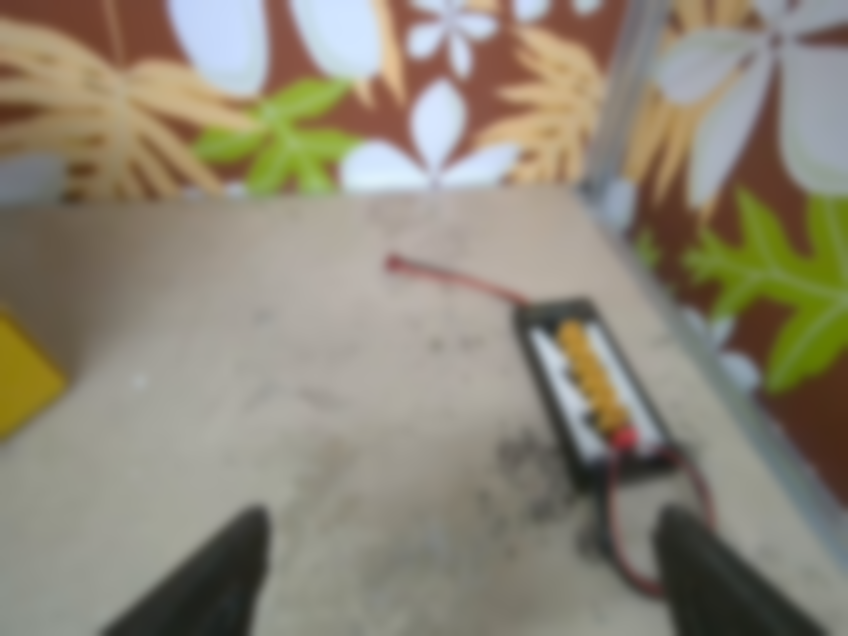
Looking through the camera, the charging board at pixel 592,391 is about 26 cm away.
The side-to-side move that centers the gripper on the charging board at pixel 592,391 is 9 cm right.
